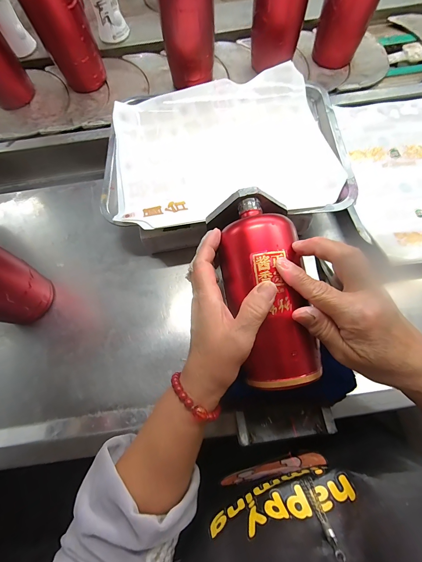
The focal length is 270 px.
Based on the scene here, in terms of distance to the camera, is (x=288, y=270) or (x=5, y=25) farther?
(x=5, y=25)

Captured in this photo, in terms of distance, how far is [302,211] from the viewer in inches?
14.13

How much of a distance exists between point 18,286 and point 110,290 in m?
0.111

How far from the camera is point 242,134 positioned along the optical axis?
0.438 m

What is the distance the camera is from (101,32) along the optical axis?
20.84 inches

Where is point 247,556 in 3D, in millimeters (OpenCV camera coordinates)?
(25, 192, 189)

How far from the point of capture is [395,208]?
416 mm

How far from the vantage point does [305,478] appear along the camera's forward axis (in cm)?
23.1

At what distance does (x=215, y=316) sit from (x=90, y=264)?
0.270 meters

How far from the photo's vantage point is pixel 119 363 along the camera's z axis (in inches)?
14.07

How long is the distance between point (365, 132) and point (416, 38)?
257mm

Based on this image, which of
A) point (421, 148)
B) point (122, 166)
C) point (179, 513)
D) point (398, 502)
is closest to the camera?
point (398, 502)

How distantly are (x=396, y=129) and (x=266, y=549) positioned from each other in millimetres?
597

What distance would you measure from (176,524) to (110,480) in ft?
0.217

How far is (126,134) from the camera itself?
1.384 feet

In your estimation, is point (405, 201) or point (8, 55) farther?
point (8, 55)

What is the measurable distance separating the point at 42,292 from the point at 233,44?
58.7 centimetres

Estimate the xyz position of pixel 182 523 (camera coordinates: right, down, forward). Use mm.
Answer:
(-25, 213, 238)

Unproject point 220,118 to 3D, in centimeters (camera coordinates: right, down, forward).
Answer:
(1.5, -26.6, 44.5)

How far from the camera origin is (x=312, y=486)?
22.4cm

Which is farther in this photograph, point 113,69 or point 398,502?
point 113,69

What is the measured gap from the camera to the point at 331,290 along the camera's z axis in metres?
0.225

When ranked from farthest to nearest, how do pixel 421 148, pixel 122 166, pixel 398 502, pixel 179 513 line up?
pixel 421 148, pixel 122 166, pixel 179 513, pixel 398 502
